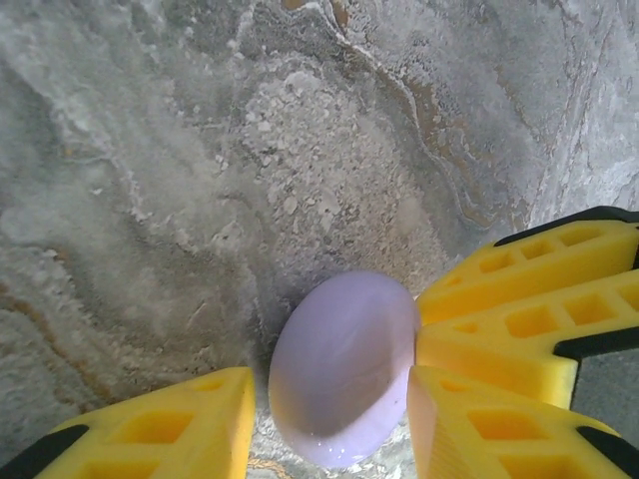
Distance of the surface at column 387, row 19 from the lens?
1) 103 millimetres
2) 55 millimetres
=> 1
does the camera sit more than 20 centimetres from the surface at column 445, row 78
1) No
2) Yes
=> 1
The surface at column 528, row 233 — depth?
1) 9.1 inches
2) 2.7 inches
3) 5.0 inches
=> 3
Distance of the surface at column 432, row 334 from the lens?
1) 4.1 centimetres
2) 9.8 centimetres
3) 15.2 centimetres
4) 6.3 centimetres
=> 2
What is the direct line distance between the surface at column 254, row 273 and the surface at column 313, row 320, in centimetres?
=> 1.7 centimetres.
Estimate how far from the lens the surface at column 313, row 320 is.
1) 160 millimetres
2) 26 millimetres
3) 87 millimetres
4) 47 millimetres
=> 3
